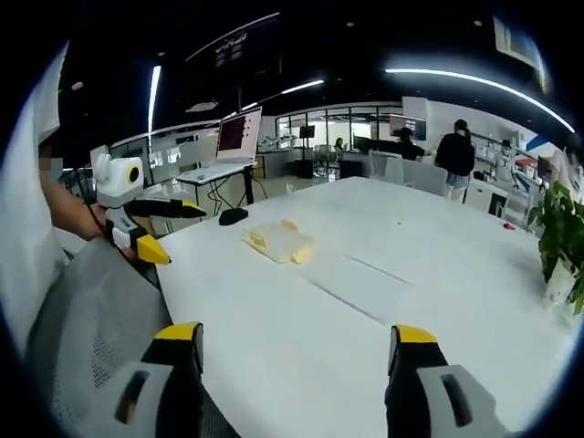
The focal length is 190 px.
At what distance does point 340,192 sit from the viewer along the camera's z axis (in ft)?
2.690

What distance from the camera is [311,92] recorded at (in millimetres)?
4683

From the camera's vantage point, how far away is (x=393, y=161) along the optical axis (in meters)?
1.132

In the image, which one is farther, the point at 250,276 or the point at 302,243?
the point at 302,243

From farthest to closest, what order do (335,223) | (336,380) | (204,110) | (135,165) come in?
(204,110) → (335,223) → (135,165) → (336,380)

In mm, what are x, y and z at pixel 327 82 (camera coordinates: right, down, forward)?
(893, -3944, 3838)

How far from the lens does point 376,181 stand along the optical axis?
1092 mm

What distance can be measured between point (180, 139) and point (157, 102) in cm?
138.1

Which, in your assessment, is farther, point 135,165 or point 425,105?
point 425,105

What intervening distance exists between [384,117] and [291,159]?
9.896 ft

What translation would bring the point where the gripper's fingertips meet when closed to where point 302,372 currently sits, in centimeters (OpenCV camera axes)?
(0.0, 10.5, 5.1)

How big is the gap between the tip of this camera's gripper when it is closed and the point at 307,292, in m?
0.181

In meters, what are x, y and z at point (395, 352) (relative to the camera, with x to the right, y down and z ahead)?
(0.051, 0.060, 0.073)

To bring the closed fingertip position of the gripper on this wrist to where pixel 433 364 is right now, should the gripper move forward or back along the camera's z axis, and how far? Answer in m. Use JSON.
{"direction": "back", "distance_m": 0.077}

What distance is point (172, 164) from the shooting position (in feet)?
13.830

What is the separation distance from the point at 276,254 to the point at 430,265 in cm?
33.6

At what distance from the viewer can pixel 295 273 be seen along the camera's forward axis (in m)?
0.350

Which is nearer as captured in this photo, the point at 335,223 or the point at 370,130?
the point at 335,223

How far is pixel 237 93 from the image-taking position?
2.338ft

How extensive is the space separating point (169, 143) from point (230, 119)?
16.056 feet

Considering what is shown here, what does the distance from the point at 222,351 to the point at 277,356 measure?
73 millimetres

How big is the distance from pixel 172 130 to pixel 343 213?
5612 millimetres

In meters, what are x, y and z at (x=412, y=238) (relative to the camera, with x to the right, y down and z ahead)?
(0.315, 0.014, 0.435)

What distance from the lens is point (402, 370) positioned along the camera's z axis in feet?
0.189

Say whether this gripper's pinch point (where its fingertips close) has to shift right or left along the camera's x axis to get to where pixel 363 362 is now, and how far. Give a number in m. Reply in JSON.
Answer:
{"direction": "right", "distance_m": 0.073}

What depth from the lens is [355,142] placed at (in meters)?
4.260

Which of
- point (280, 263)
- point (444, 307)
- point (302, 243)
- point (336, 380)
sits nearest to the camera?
point (336, 380)
